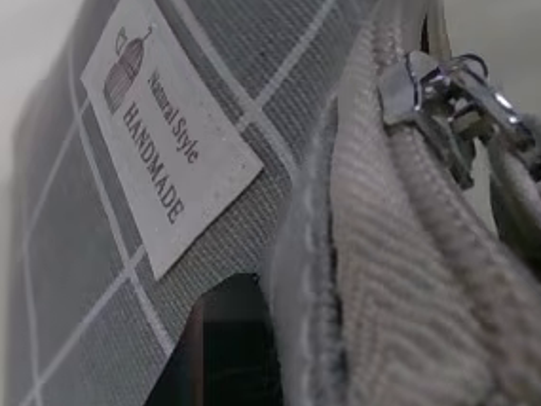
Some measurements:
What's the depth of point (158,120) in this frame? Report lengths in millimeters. Somewhere near 135 millimeters.
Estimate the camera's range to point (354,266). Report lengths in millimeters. 62 millimeters, roughly.
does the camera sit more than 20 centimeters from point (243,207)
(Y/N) N.
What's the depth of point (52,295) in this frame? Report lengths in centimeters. About 15.9 centimeters from the camera.
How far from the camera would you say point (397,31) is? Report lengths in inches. Point (397,31) sits about 3.5 inches away.
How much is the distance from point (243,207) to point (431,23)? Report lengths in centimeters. Around 3.5 centimeters, point to point.
